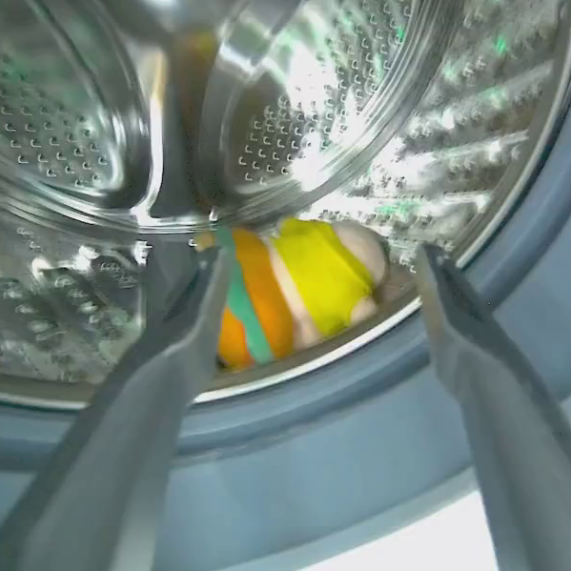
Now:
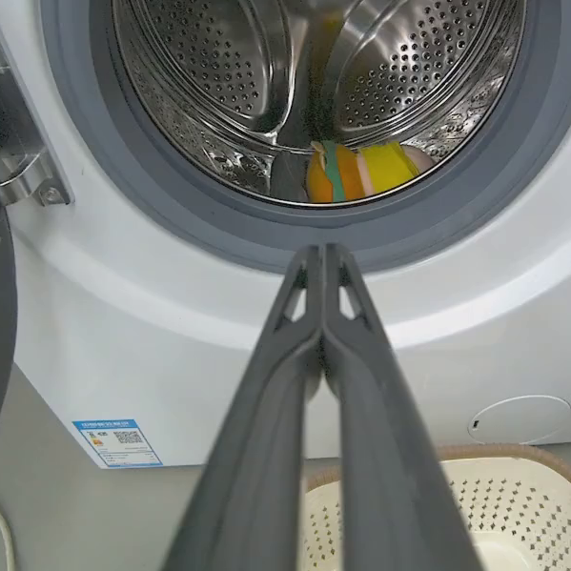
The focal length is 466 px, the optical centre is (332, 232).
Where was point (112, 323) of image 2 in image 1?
out of view
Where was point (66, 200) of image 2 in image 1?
out of view
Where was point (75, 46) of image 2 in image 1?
out of view
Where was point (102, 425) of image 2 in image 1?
out of view
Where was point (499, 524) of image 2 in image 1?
out of view
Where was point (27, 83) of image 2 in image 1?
out of view
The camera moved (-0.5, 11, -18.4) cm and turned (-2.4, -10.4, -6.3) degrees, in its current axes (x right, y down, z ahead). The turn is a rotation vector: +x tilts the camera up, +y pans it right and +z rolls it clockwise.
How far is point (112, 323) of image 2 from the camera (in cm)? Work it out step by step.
Same point in image 1: out of view, so can't triangulate
Depth ≈ 39.8 cm
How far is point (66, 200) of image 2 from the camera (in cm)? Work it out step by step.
Same point in image 1: out of view, so can't triangulate
Depth ≈ 33.9 cm
